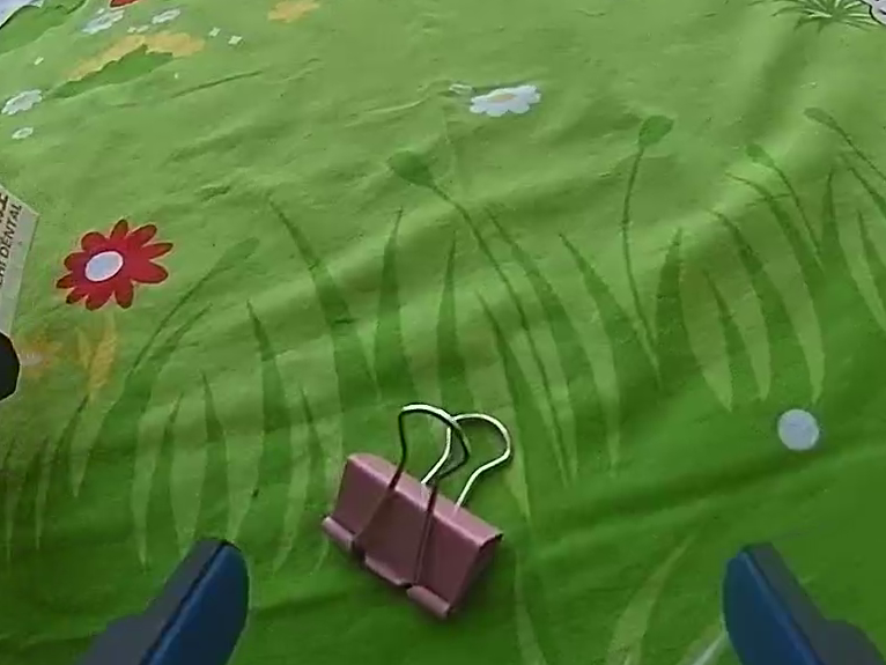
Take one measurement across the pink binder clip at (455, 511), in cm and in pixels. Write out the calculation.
Physical size ≈ 3.0 cm
Endpoints: (375, 454), (499, 542)
Size in pixels = √((499 − 375)² + (542 − 454)²) = 152 px
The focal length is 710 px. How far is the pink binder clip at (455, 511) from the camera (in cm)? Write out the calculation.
Depth = focal length × physical size ÷ size in pixels = 710 × 3.0 ÷ 152 = 14.0 cm
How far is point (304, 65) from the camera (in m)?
0.222
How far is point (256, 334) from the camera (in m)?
0.170
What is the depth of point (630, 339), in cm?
15.9
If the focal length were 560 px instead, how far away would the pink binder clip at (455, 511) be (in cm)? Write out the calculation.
Depth = focal length × physical size ÷ size in pixels = 560 × 3.0 ÷ 152 = 11.1 cm
